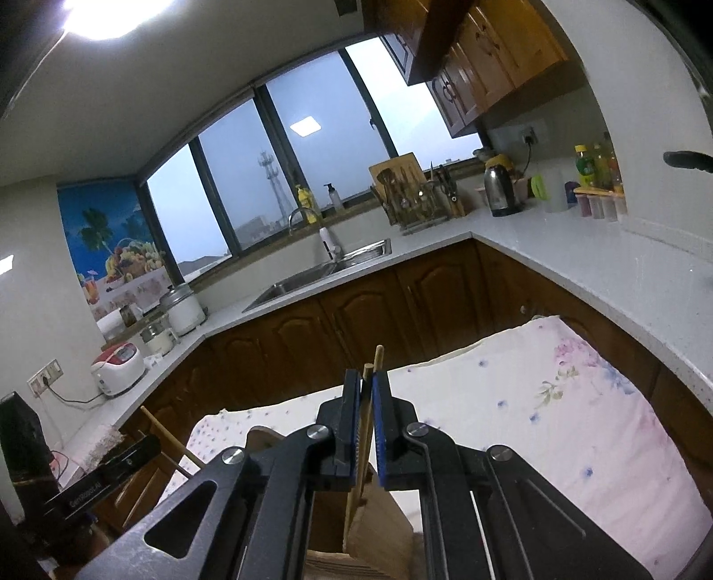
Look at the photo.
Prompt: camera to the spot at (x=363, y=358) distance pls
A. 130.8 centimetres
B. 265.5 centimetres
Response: A

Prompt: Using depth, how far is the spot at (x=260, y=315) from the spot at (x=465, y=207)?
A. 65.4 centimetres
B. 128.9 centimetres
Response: B

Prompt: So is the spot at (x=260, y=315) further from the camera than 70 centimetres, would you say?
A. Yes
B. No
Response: A

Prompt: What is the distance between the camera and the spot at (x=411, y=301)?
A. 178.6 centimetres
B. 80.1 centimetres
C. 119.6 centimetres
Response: C

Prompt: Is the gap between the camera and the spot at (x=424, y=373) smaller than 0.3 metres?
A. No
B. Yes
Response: A

